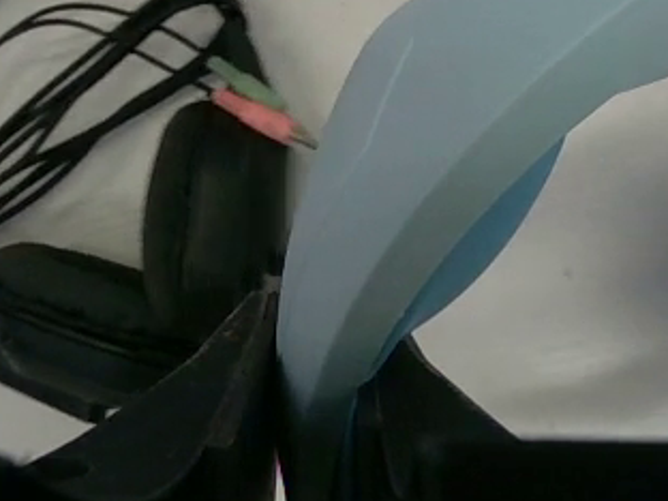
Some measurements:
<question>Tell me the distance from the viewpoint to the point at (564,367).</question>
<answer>about 32.5 centimetres</answer>
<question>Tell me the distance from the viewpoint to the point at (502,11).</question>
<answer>about 8.7 centimetres</answer>
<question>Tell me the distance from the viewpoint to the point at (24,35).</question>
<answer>about 34.5 centimetres</answer>
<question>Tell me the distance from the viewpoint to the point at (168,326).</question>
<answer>about 27.7 centimetres</answer>
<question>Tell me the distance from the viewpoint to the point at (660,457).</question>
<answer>about 3.3 centimetres</answer>
